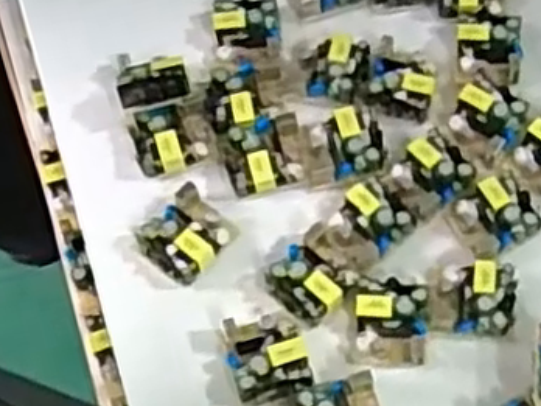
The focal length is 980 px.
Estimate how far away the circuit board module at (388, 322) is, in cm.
44.4
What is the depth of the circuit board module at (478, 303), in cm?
45.3
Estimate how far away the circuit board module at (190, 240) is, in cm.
45.8
